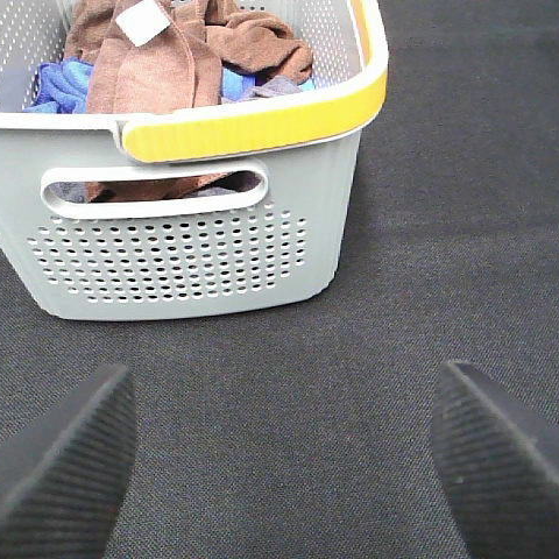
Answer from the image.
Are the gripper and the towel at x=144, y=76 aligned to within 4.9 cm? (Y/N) N
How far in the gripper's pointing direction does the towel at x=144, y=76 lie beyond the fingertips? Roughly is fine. 37 cm
